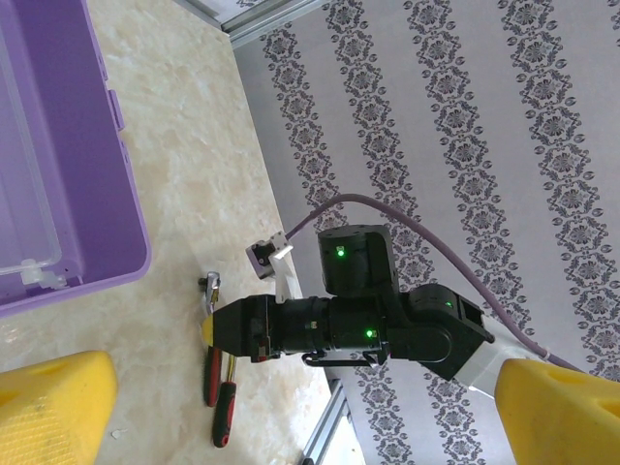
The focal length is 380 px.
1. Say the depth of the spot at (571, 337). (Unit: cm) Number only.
62.0
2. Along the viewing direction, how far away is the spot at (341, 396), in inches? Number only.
30.1
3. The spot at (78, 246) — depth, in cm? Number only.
31.3
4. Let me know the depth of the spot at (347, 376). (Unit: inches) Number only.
30.4
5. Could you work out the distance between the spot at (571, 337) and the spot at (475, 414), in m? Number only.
0.216
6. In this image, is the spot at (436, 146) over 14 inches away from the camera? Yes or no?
yes
